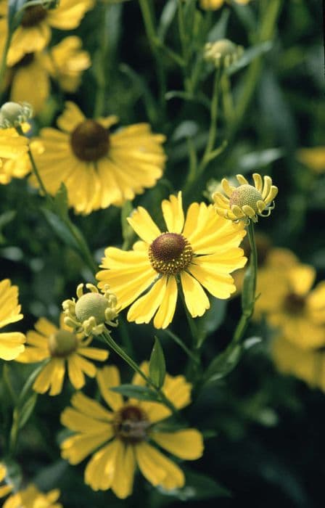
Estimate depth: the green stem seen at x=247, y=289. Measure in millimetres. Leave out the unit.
403

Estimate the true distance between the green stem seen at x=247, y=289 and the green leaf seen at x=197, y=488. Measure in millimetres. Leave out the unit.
85

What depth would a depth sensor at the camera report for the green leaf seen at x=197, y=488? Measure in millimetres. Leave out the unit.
436

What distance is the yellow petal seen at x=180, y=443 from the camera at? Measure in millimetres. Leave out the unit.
423

